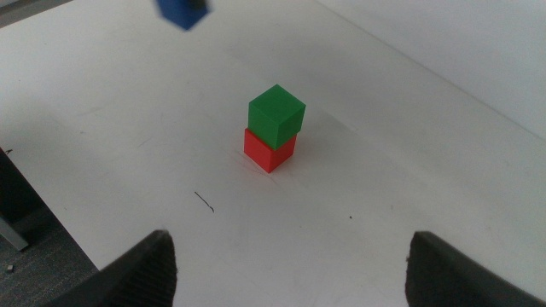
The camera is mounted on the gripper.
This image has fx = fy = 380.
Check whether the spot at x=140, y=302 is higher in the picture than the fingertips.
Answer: No.
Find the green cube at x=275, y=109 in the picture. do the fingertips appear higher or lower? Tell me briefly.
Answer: In the picture, the fingertips appear lower than the green cube at x=275, y=109.
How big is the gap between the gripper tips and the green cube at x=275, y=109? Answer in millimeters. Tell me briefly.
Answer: Around 346 mm to the green cube at x=275, y=109.
